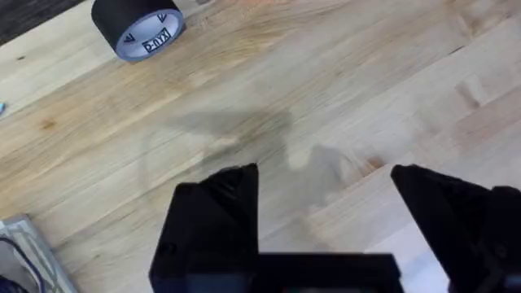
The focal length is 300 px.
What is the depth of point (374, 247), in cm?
42.3
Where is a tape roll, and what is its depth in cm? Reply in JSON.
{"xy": [118, 17], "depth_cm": 32.0}
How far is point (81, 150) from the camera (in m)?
0.403
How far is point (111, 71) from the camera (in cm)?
40.7
